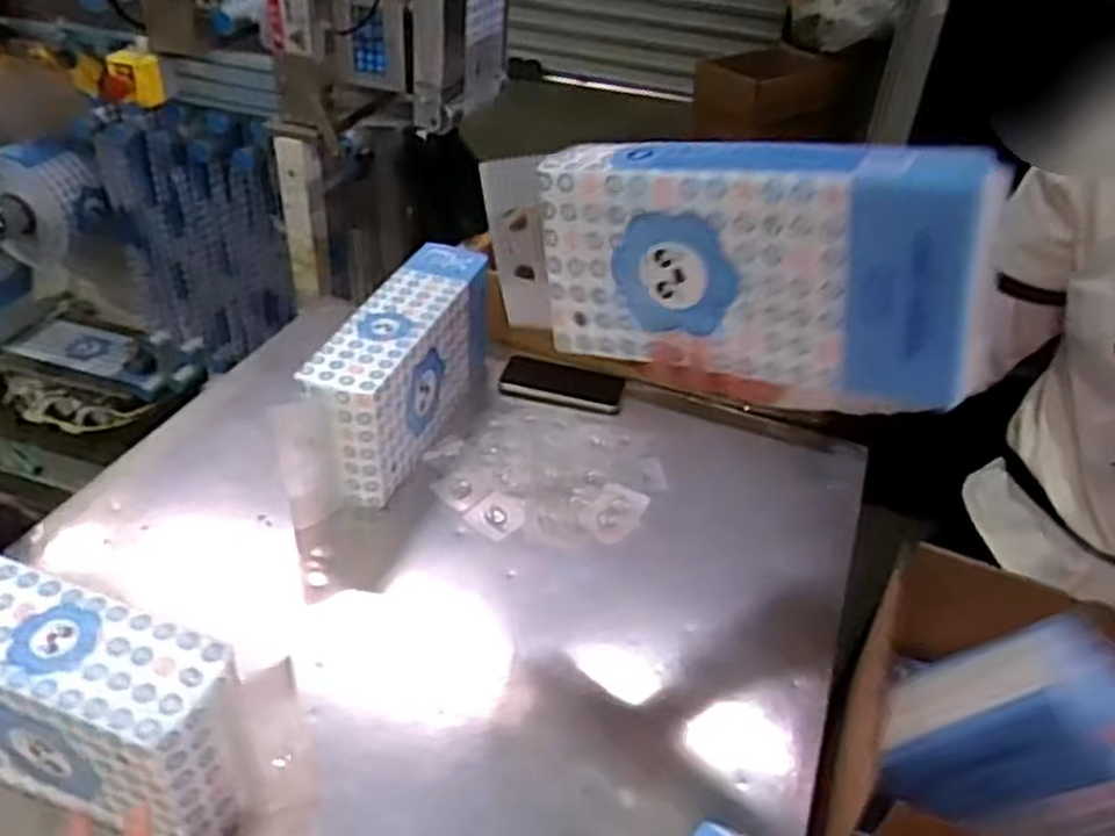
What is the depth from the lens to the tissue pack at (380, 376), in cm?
104.6
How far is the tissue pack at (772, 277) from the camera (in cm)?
66.3
